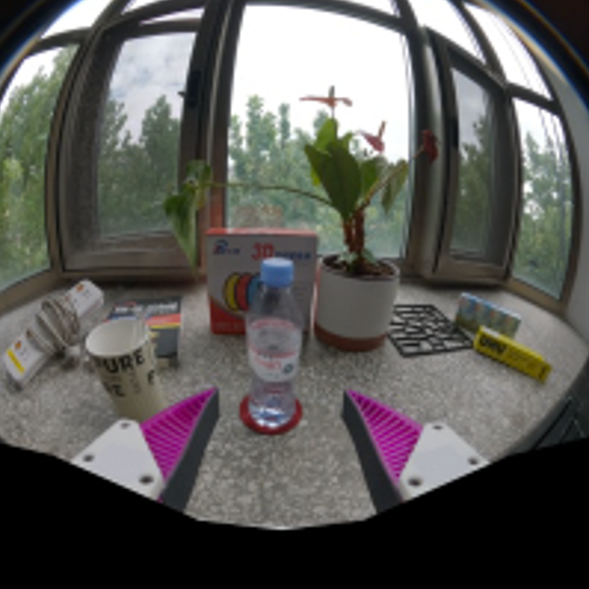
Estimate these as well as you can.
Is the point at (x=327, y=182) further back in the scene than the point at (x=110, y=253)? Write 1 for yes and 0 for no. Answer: 0
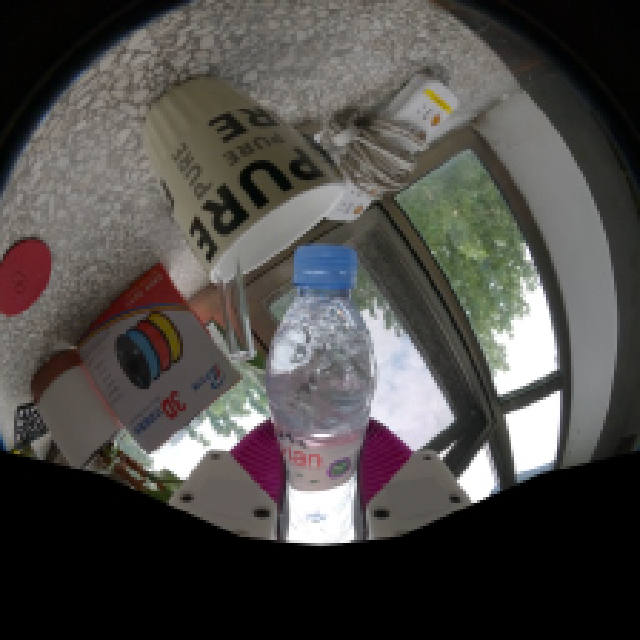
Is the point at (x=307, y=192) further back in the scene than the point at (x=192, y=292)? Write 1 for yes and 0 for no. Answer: 0
